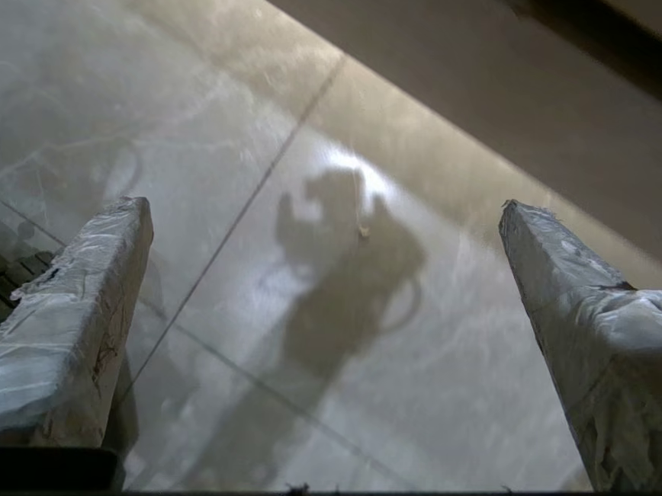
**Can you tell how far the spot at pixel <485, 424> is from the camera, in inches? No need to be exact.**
27 inches

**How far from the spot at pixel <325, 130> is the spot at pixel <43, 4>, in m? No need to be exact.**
0.42 metres

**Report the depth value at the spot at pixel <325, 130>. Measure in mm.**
631 millimetres

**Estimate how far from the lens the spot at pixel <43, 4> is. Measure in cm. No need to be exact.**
62 centimetres

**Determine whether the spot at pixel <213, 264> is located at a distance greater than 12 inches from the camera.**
Yes

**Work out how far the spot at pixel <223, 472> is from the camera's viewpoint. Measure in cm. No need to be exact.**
72 centimetres

